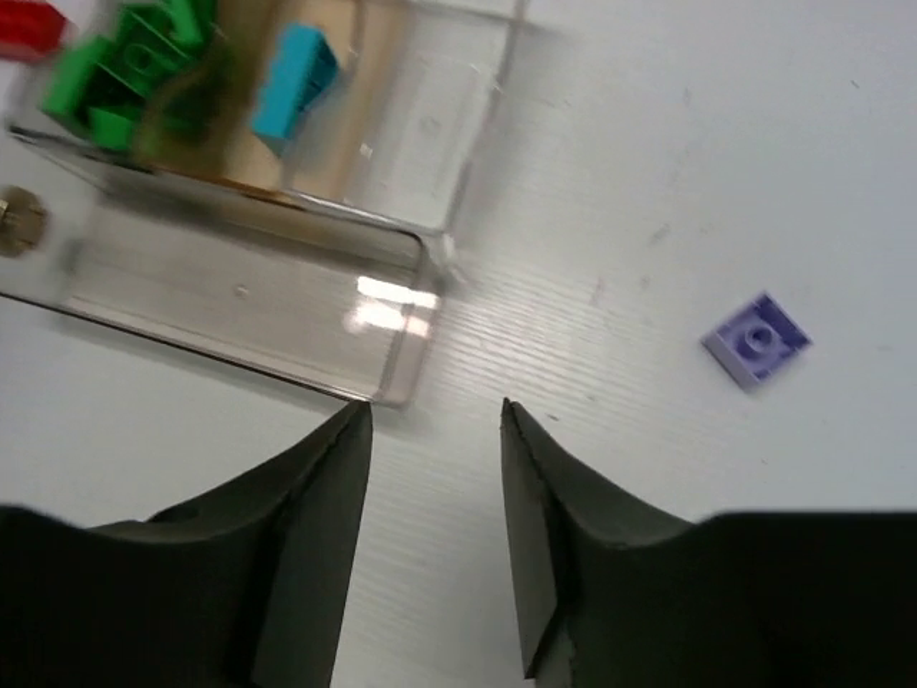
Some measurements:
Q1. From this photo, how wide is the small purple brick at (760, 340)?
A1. 4 cm

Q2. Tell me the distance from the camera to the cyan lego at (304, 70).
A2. 29 cm

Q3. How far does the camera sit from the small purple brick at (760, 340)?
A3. 26 cm

